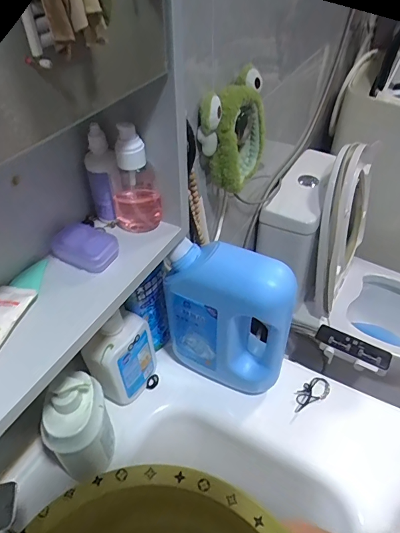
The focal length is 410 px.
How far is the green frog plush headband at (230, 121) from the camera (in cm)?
70.4
